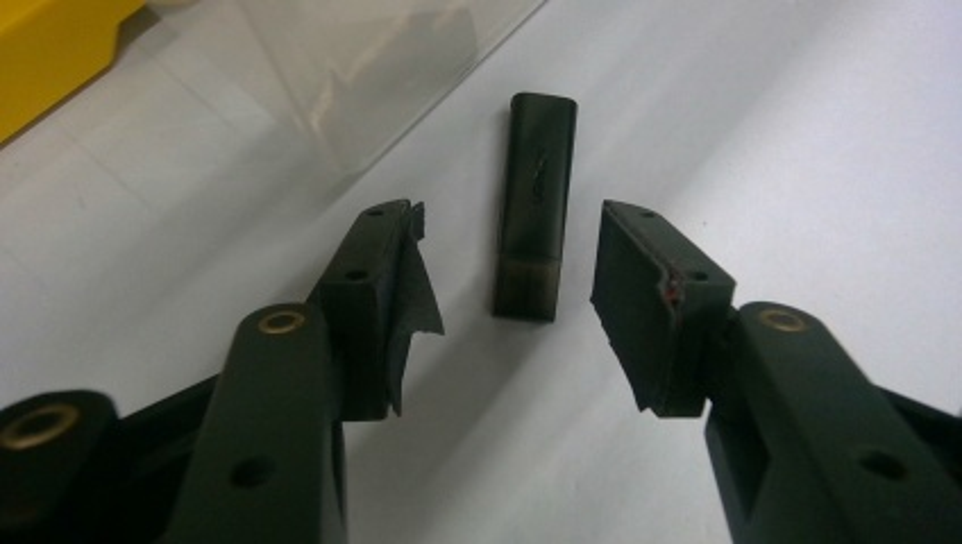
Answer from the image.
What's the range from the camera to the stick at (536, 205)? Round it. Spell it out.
five inches
